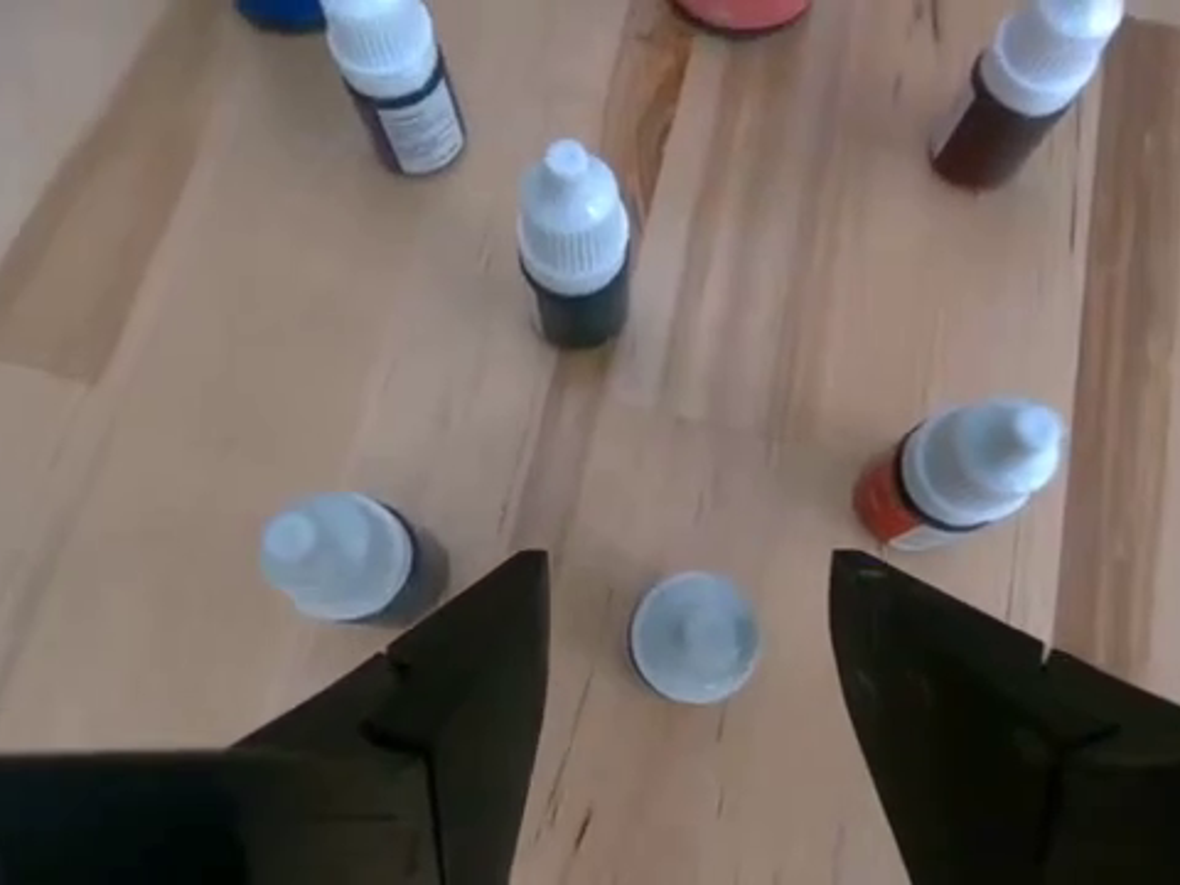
### If the robot grabbed the small bottle at (x=1033, y=72) when it meant to grab the round whitish cap at (x=574, y=224), did it err to the right or left?
Right.

### If the robot pushed the round whitish cap at (x=574, y=224) sideways toward the small bottle at (x=1033, y=72), would it push to the left or right, as seen by the camera?
Right.

